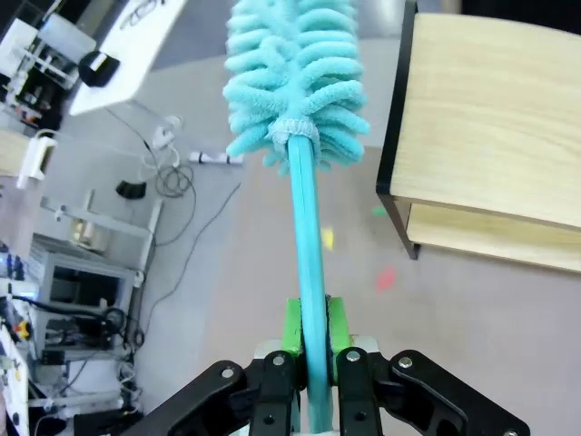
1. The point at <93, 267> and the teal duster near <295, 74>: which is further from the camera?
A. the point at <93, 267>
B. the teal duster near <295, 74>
A
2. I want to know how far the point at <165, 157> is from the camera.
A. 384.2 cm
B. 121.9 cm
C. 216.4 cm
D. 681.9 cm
C
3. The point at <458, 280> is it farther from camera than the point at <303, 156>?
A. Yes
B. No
A
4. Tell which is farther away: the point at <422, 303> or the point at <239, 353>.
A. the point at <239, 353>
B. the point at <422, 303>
A
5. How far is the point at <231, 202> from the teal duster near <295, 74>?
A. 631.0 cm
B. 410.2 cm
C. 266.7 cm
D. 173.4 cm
D
